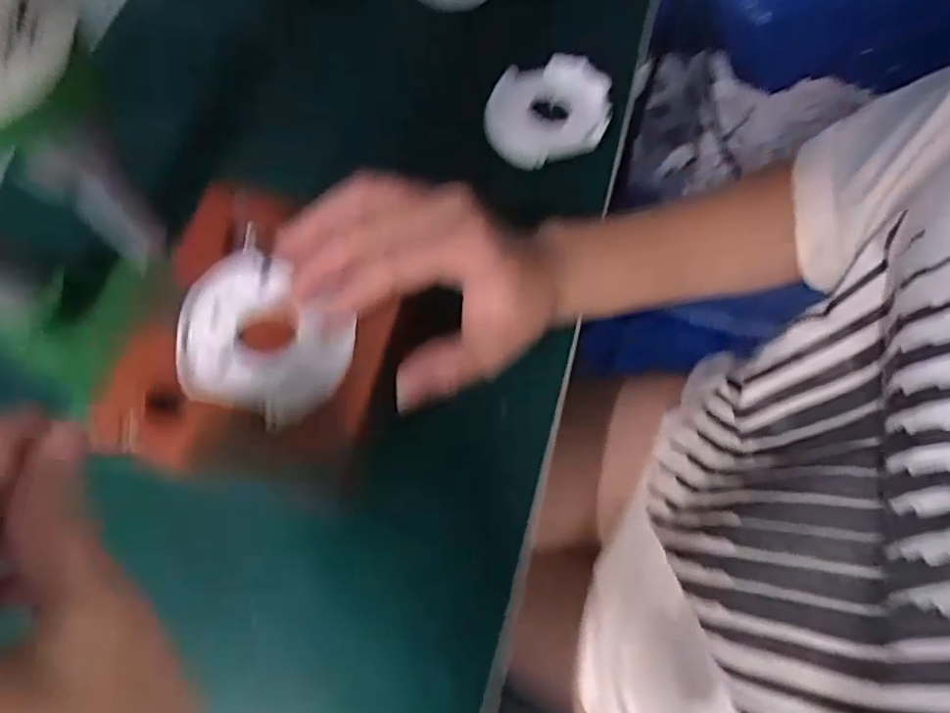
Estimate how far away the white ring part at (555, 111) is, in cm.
36.6
